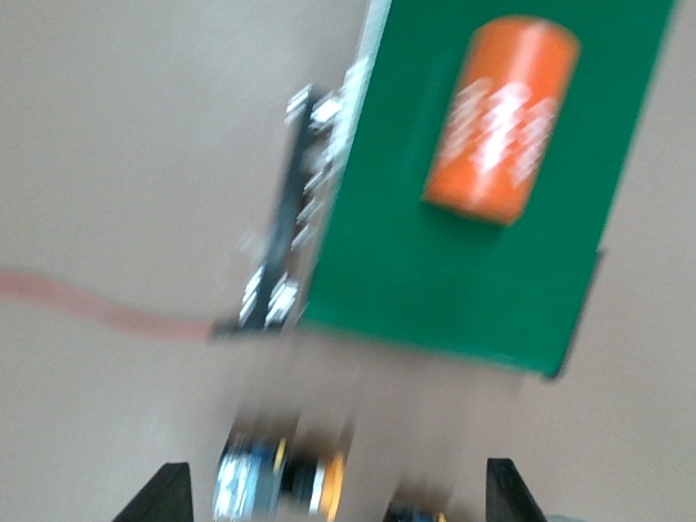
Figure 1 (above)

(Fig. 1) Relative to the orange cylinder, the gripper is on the left.
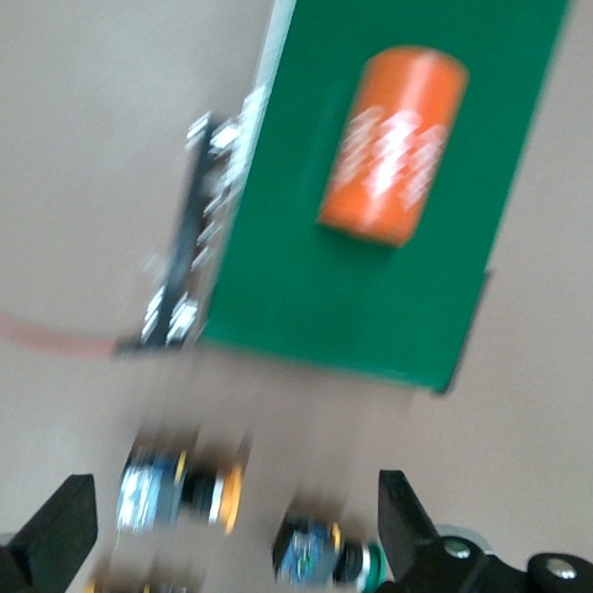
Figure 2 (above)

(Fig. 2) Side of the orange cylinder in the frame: right.
